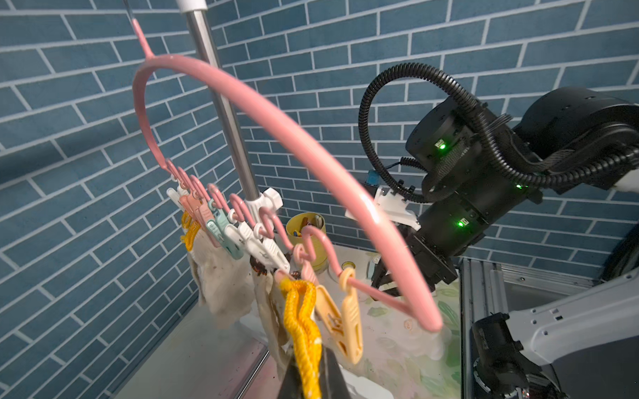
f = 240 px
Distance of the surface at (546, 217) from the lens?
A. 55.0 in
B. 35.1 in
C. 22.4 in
C. 22.4 in
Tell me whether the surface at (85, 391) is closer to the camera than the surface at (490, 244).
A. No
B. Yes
B. Yes
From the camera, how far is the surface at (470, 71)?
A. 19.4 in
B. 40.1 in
A. 19.4 in
